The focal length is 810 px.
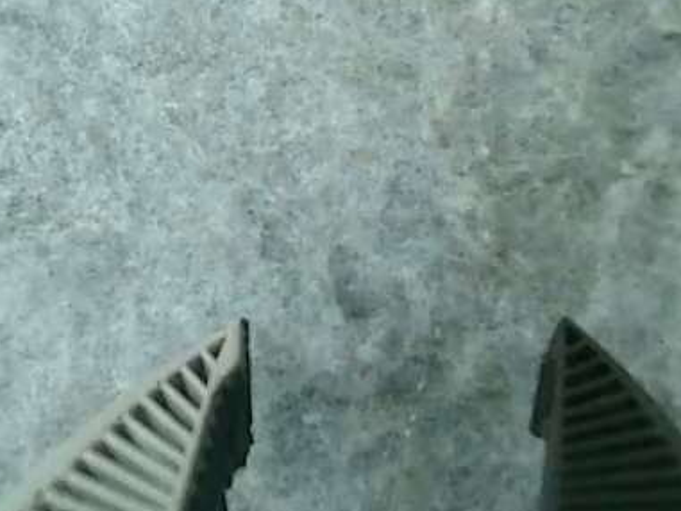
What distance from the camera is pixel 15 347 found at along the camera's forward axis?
0.494 ft

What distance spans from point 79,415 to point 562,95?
10.9 centimetres

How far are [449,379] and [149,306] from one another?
57 millimetres

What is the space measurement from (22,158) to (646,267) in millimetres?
122

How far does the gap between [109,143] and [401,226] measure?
0.197 feet

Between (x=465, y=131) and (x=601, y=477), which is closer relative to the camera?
(x=601, y=477)

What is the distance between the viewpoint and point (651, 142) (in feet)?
0.507

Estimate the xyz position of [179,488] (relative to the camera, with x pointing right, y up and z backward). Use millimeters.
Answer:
(-19, -27, -94)

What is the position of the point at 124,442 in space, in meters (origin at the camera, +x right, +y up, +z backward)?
(-0.027, -0.024, -0.102)

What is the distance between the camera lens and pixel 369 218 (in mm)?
154

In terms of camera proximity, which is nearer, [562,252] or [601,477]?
[601,477]

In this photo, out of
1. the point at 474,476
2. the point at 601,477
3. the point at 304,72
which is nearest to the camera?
the point at 601,477

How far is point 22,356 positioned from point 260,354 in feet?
0.145

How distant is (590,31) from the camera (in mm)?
160

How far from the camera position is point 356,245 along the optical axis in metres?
0.153

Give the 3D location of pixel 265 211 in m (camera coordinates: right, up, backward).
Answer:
(-0.014, 0.008, -0.155)

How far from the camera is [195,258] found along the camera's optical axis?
153 millimetres

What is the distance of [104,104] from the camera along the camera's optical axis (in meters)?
0.162

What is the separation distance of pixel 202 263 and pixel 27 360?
0.036m

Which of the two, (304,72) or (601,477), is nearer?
(601,477)

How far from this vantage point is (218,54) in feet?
0.535

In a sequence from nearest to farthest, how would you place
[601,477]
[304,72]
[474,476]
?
1. [601,477]
2. [474,476]
3. [304,72]

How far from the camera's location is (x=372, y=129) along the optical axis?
16.0 centimetres
